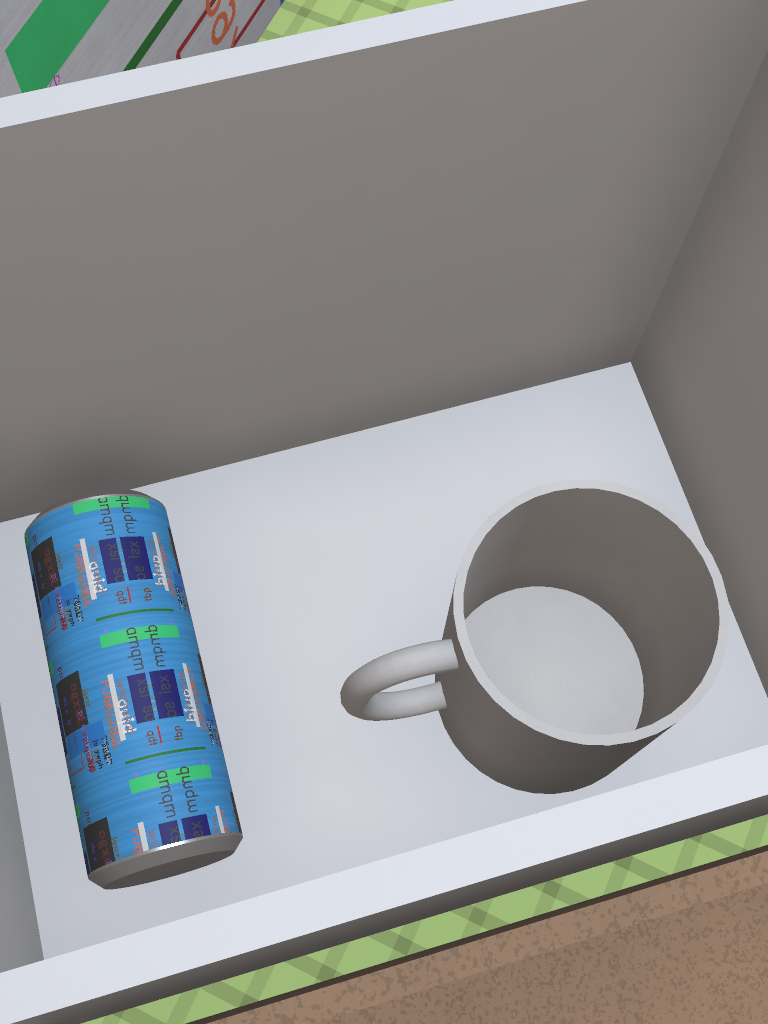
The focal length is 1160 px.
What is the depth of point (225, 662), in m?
0.447
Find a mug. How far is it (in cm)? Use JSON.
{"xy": [564, 638], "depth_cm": 44.8}
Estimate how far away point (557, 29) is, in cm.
29.4
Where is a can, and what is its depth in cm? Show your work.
Position in the image: (129, 690)
Edge pixels: (84, 493), (169, 876)
Size in pixels = √((169 − 84)² + (876 − 493)²) = 392 px
True size ≈ 13.7 cm
Distance = focal length × true size / size in pixels = 1160 × 13.7 / 392 = 40.5 cm
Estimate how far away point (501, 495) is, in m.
0.473
